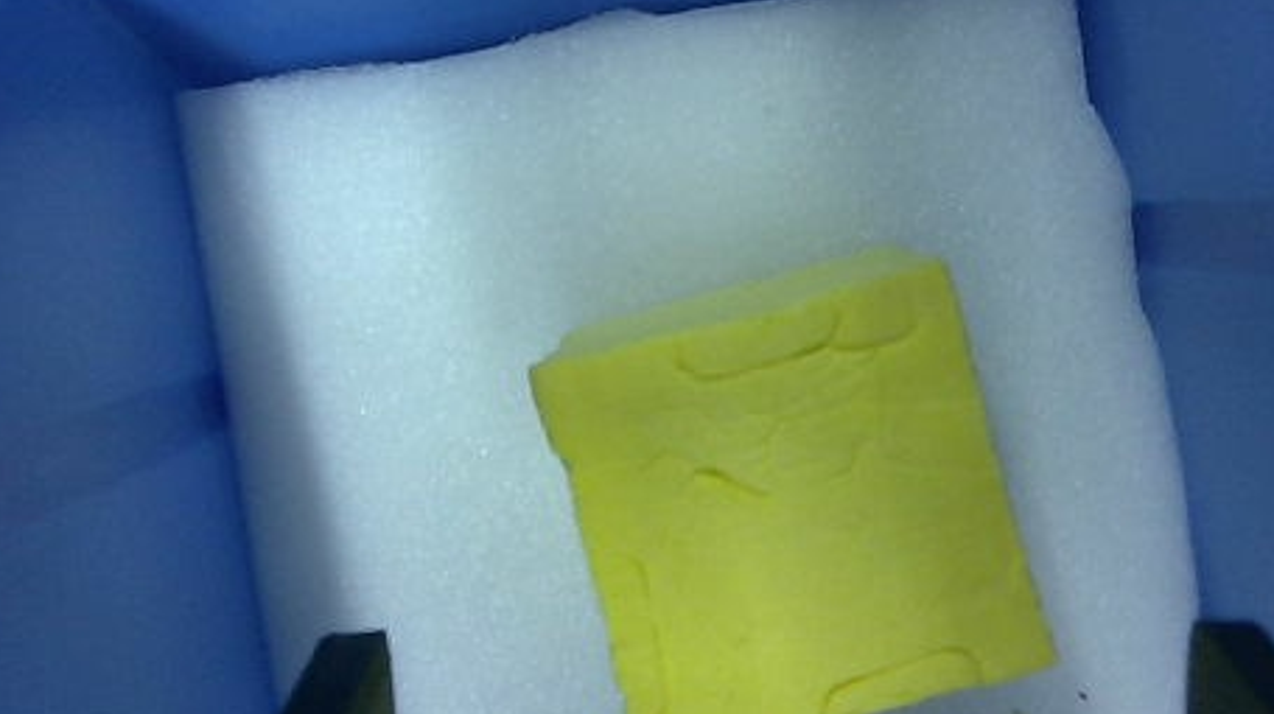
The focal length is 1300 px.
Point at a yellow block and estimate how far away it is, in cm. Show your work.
Pixel: (799, 541)
Endpoints: (588, 562), (996, 450)
Size in pixels = √((996 − 588)² + (562 − 450)²) = 423 px
Real size ≈ 5.9 cm
Distance from the camera = focal length × real size ÷ size in pixels = 1300 × 5.9 ÷ 423 = 18.1 cm
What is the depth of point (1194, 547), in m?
0.239
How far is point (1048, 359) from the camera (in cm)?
24.1
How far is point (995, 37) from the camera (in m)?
0.240
